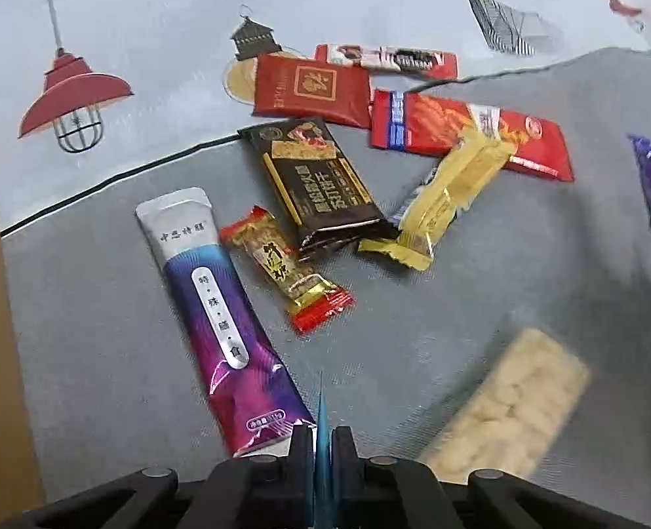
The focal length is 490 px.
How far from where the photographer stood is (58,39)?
0.261m

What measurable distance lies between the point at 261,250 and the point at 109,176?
114 mm

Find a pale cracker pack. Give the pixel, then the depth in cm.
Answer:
(514, 406), 17.5 cm

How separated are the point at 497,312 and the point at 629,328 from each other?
8.1 cm

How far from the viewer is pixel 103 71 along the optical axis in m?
0.274

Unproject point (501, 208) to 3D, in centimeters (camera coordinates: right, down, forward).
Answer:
(10.2, -3.5, 27.3)

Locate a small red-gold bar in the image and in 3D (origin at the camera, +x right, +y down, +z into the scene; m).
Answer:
(285,268), at (-0.018, 0.002, 0.225)

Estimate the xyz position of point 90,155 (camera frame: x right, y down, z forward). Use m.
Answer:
(-0.141, -0.069, 0.269)

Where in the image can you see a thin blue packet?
(322,484)

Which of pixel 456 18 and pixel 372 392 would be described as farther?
pixel 456 18

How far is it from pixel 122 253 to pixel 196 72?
0.138 m

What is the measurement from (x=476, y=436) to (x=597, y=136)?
0.894 ft

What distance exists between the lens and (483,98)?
0.330m

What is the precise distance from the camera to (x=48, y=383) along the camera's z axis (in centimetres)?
19.3

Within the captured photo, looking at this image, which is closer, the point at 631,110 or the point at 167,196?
the point at 167,196

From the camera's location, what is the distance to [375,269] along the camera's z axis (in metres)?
0.240

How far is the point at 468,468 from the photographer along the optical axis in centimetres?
15.8

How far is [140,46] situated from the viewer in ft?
0.928

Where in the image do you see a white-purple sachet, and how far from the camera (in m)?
(219,314), 0.211 m

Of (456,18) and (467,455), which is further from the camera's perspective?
(456,18)

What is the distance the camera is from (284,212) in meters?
0.252

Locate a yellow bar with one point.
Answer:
(452, 196)

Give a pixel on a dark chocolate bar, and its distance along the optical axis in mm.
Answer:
(318, 186), 245 mm
